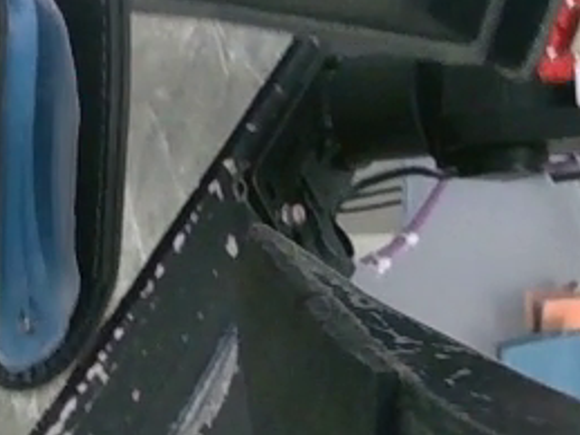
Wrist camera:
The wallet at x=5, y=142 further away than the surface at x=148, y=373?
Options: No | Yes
No

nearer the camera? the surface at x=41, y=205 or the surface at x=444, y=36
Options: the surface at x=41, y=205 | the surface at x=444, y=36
the surface at x=41, y=205

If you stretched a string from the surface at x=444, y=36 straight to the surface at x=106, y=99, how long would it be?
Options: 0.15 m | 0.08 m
0.08 m

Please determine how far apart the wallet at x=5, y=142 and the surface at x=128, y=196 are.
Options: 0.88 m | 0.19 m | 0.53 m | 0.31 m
0.31 m

